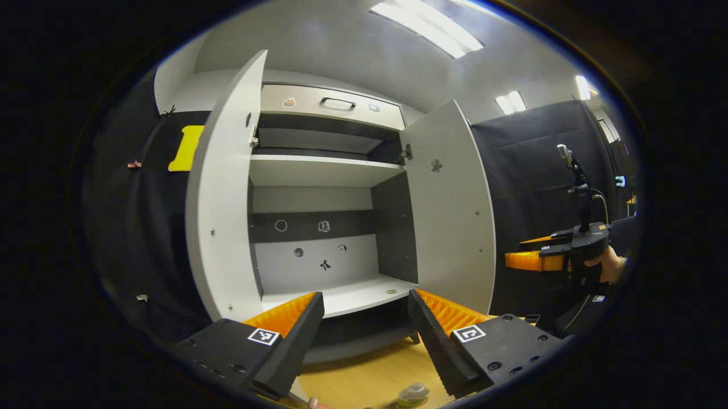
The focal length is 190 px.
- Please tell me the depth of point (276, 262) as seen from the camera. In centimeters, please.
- 58.0 cm
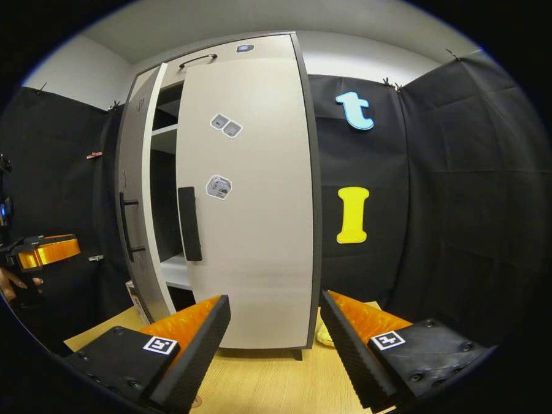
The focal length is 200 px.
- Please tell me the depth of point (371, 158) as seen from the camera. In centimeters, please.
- 90.3 cm
